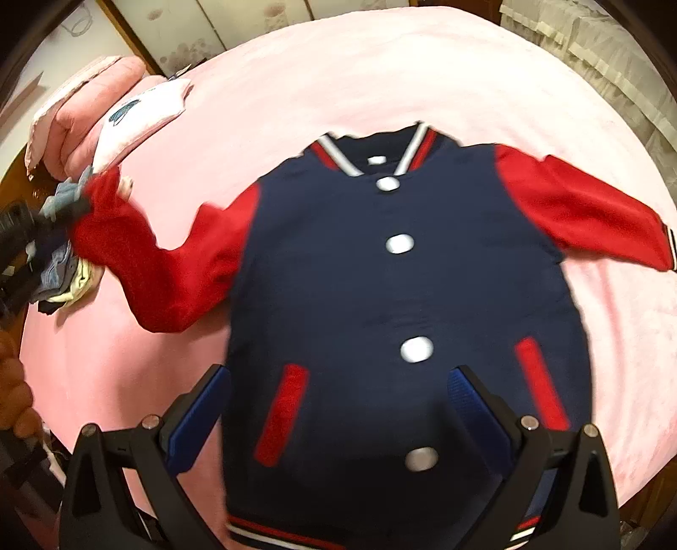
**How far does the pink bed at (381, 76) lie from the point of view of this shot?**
33.1 cm.

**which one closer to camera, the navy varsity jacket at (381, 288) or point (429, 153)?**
The navy varsity jacket at (381, 288).

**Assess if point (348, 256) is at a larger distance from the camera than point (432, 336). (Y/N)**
Y.

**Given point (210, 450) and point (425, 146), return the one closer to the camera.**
Point (210, 450).

